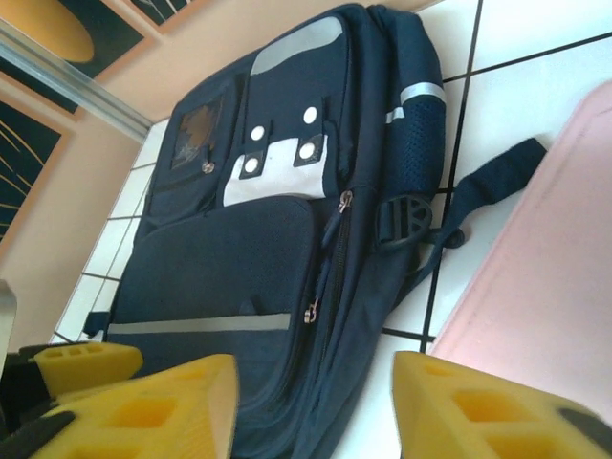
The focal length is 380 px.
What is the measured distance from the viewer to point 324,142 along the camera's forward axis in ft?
0.95

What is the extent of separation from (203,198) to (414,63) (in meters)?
0.22

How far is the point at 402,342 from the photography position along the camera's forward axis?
23.1cm

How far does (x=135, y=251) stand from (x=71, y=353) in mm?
169

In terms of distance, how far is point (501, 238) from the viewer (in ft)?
0.63

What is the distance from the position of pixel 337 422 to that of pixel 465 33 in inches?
12.06

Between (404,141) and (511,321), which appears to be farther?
(404,141)

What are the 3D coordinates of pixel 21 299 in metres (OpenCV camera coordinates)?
(-0.471, 0.110, 0.619)

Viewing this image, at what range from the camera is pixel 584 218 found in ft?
0.56

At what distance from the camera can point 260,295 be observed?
0.26 meters

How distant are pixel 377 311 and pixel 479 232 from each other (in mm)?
79

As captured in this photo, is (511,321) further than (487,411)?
Yes

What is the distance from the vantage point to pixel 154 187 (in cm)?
44.0

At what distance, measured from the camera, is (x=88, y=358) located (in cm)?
24.5

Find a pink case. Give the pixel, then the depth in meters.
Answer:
(550,287), 0.168 meters

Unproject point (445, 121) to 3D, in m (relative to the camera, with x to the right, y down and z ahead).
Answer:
(0.095, -0.076, 0.255)

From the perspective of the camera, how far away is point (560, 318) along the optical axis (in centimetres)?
16.0

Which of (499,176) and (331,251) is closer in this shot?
(499,176)
